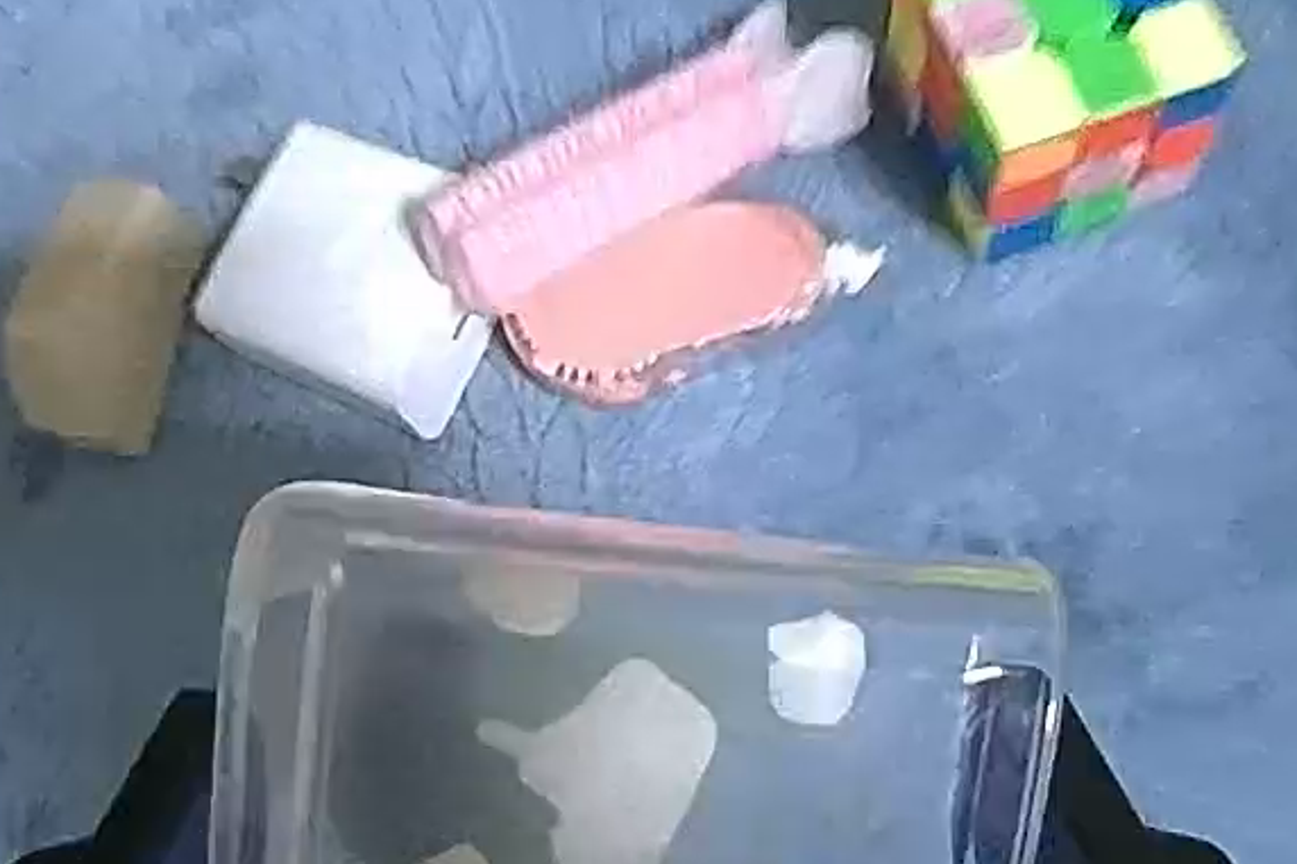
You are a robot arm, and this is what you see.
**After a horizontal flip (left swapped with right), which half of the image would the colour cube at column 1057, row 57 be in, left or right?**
Left.

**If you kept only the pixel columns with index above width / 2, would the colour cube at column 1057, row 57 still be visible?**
Yes.

